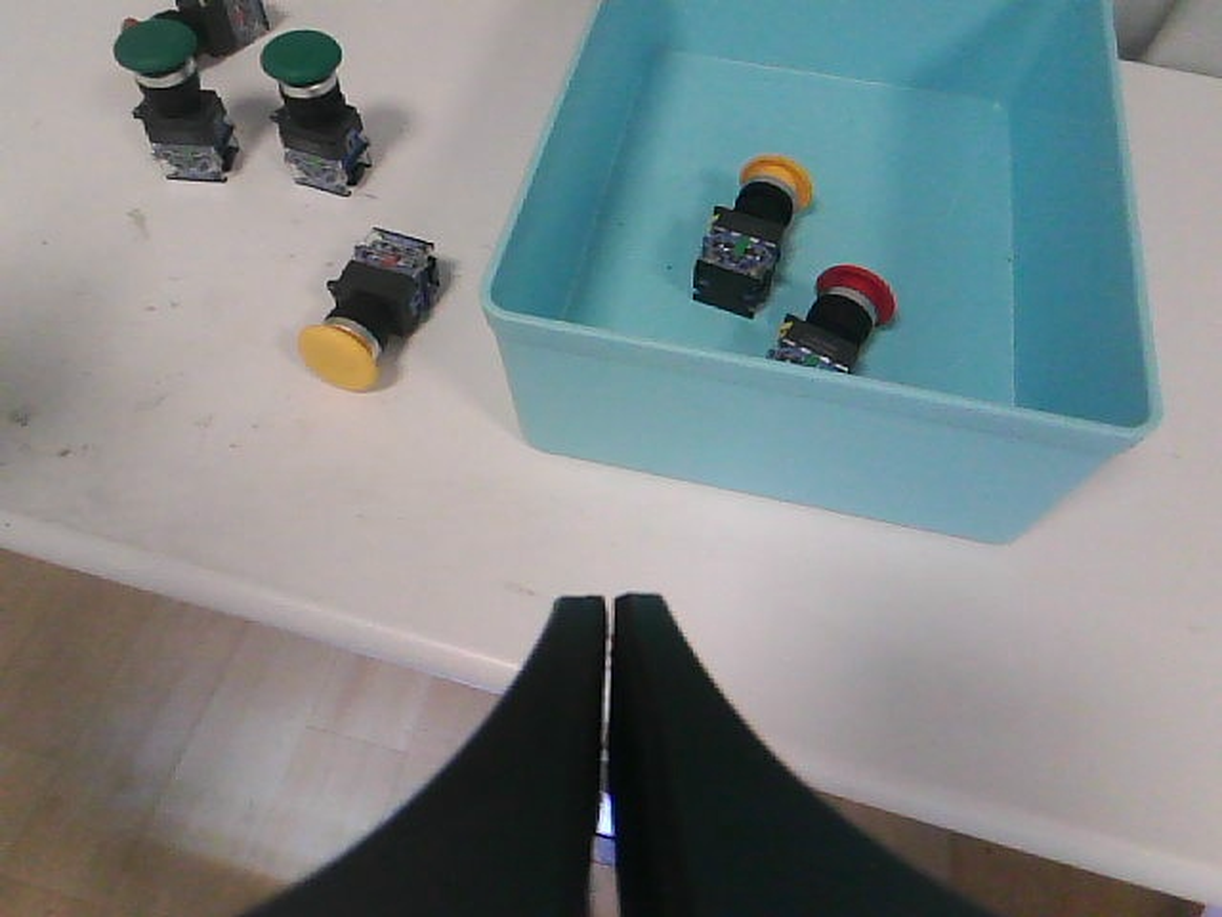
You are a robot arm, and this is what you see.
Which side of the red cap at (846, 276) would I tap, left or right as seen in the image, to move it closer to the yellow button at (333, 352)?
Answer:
right
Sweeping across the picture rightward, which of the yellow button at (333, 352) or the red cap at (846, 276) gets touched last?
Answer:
the red cap
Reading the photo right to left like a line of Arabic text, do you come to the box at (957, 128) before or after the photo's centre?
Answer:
before
